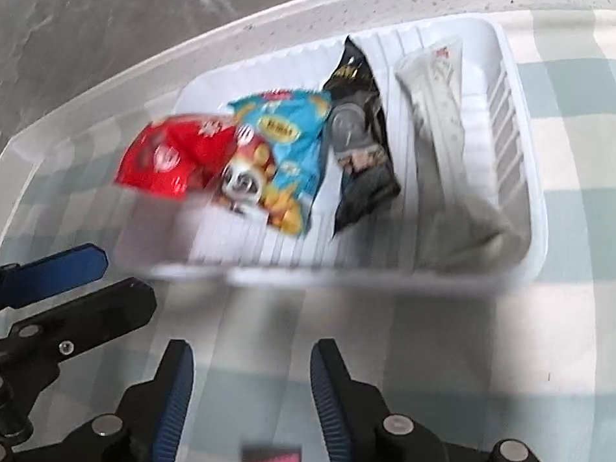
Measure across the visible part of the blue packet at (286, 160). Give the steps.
Actual span ≈ 5.2 cm
Opposite edges: (233, 153), (322, 165)
Span in pixels = sqrt((322 - 233)^2 + (165 - 153)^2) = 90 px
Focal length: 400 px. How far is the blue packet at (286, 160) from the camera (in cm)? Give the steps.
Distance = focal length * actual span / span in pixels = 400 * 5.2 / 90 = 23.1 cm
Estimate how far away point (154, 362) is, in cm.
24.5
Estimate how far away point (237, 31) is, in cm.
28.7
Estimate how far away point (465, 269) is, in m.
0.148
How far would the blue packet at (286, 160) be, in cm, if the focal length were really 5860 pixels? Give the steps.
Distance = focal length * actual span / span in pixels = 5860 * 5.2 / 90 = 338.6 cm
